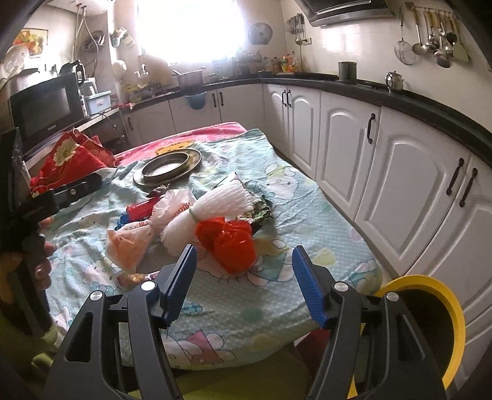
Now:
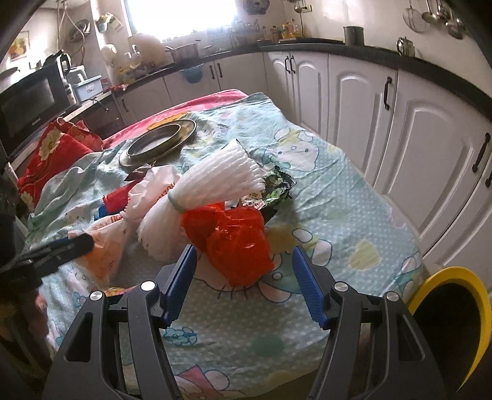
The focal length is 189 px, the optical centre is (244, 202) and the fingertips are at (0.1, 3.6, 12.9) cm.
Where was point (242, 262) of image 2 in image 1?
[236, 259]
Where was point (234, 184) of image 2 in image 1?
[234, 205]
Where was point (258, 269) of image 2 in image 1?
[247, 264]
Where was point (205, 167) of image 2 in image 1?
[216, 194]
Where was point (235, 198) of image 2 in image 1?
[233, 215]
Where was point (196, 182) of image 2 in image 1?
[209, 203]
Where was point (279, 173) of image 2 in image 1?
[264, 200]
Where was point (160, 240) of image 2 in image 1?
[178, 241]
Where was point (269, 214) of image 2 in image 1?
[256, 227]
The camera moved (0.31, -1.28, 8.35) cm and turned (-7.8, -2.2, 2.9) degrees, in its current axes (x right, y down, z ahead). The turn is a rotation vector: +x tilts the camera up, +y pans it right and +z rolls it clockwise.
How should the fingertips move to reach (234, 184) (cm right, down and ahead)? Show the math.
In image 1: (234, 205)
Lens distortion: small
Without the rotation = (234, 205) rotated by (7.8, 2.2, -2.9) degrees = (241, 180)
Disparity in x = 241 − 234 = 7 px, too small to triangulate
Depth ≈ 13.4 cm
Right of the camera = (x − centre x) × depth ÷ focal length = (234 − 244) × 13.4 ÷ 189 = -0.7 cm
Down from the camera = (y − centre y) × depth ÷ focal length = (184 − 202) × 13.4 ÷ 189 = -1.3 cm
Offset = (right, down, depth) − fingertips = (-0.7, -1.3, 13.4) − (0.1, 3.6, 12.9) = (-0.8, -4.9, 0.5) cm
Would the fingertips close on that exact spot? no
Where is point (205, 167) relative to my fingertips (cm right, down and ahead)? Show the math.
In image 1: (216, 194)
Lens distortion: small
Without the rotation = (216, 194) rotated by (7.8, 2.2, -2.9) degrees = (222, 169)
Disparity in x = 222 − 205 = 17 px
Pixels from centre = 222 − 244 = -22 px
Depth = (focal length × move right − pixels from centre × move ahead) ÷ disparity = (189 × 0.31 − (-22) × 8.35) ÷ 17 = (58.59 − (-183.7)) ÷ 17 = 242.29 ÷ 17 = 14.3 cm
Right of the camera = (x − centre x) × depth ÷ focal length = (205 − 244) × 14.3 ÷ 189 = -3.0 cm
Down from the camera = (y − centre y) × depth ÷ focal length = (167 − 202) × 14.3 ÷ 189 = -2.6 cm
Offset = (right, down, depth) − fingertips = (-3.0, -2.6, 14.3) − (0.1, 3.6, 12.9) = (-3.1, -6.2, 1.4) cm
Would the fingertips close on that exact spot? no
